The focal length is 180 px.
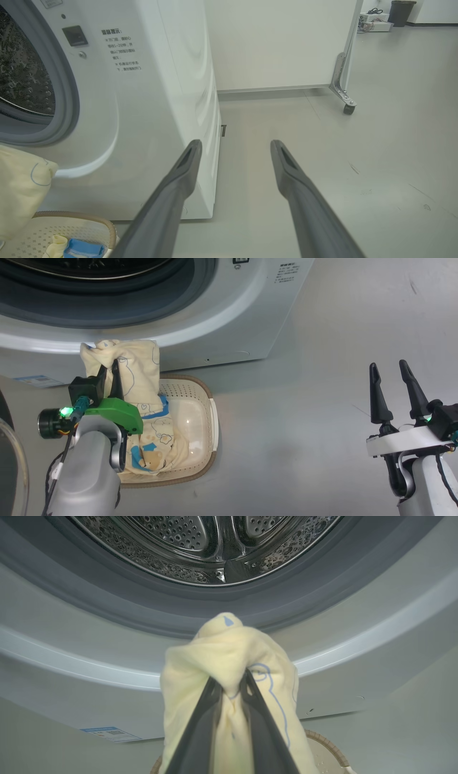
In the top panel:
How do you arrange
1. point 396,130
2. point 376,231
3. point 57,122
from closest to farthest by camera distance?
point 57,122 → point 376,231 → point 396,130

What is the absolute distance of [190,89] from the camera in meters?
0.348

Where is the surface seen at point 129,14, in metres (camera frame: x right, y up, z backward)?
(-0.105, 0.132, -0.180)

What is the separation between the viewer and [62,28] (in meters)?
0.201

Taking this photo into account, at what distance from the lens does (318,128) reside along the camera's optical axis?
30.60 inches

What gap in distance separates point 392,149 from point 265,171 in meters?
0.496

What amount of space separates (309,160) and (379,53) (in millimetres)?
1542

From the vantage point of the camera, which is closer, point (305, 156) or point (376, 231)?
point (376, 231)

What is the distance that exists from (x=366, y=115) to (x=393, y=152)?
25.2 cm

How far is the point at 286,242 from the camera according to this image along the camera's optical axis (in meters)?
0.445

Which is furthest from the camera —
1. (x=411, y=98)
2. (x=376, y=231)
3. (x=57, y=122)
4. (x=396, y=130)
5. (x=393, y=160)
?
(x=411, y=98)

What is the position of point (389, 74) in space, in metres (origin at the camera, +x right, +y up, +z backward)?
(1.083, 0.442, -1.136)

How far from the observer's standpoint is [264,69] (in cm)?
86.3

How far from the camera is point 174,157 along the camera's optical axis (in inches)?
12.56

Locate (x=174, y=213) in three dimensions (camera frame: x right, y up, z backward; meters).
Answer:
(-0.023, -0.030, -0.072)

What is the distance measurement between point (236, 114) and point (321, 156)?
17.91 inches

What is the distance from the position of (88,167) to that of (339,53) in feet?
3.399

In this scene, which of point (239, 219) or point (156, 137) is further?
point (239, 219)

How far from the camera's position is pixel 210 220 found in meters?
0.507

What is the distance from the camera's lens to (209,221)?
0.504 meters

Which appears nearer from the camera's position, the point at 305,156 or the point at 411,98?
the point at 305,156

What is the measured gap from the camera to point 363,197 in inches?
20.30

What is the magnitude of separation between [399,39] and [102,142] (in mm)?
2720
